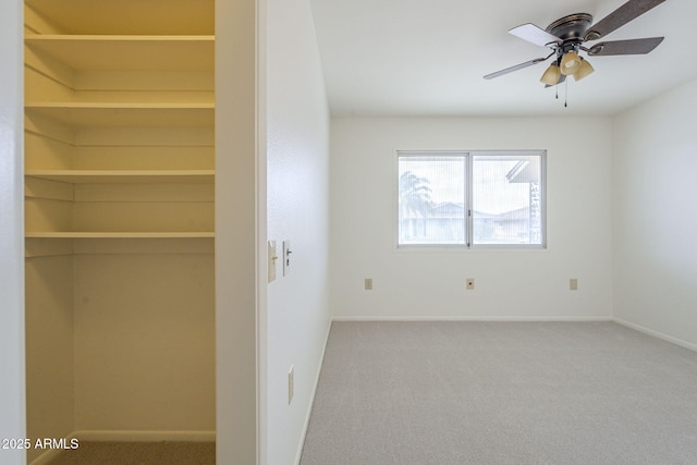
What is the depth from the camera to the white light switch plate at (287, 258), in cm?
134.0
